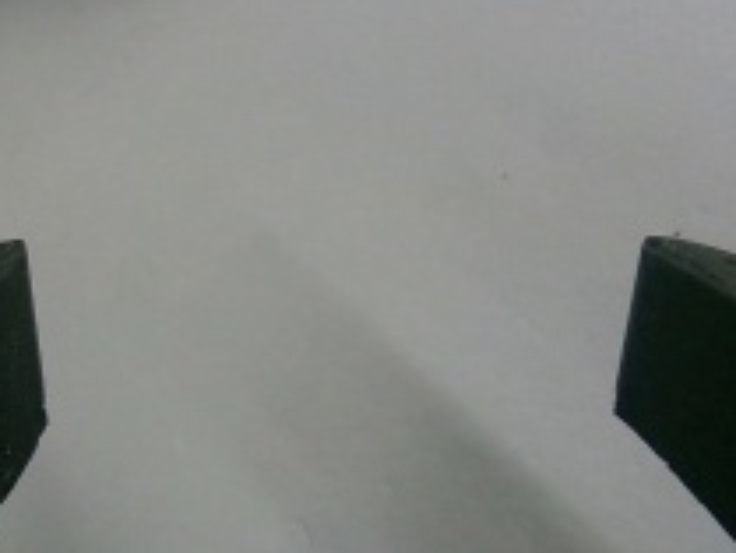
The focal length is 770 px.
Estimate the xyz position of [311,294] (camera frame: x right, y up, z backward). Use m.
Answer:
(-0.012, -0.004, -0.164)

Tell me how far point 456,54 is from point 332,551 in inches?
4.89

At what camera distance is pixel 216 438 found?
0.148m

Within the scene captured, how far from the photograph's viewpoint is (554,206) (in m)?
0.171

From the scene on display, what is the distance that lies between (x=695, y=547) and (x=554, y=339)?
0.043 meters

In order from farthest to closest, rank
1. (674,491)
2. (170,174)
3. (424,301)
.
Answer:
(170,174) > (424,301) > (674,491)

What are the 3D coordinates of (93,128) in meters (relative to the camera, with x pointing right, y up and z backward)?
(-0.072, 0.039, -0.195)

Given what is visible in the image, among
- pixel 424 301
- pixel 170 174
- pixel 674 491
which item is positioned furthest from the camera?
pixel 170 174

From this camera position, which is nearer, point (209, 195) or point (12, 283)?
point (12, 283)

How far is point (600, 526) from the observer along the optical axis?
13.5 centimetres

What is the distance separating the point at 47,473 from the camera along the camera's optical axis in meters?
0.147

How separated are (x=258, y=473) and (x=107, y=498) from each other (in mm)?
30

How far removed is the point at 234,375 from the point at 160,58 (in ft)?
0.325

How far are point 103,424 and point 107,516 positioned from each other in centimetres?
1.9

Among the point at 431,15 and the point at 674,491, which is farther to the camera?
the point at 431,15

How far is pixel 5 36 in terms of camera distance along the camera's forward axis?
217 mm

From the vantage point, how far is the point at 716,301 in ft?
0.291

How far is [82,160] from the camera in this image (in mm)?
189

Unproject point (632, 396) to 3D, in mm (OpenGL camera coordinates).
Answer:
(34, -16, -105)

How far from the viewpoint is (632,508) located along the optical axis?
0.136 metres

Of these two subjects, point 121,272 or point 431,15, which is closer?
point 121,272

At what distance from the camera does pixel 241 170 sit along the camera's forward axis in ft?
0.601

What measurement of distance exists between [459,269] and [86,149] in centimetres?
10.0
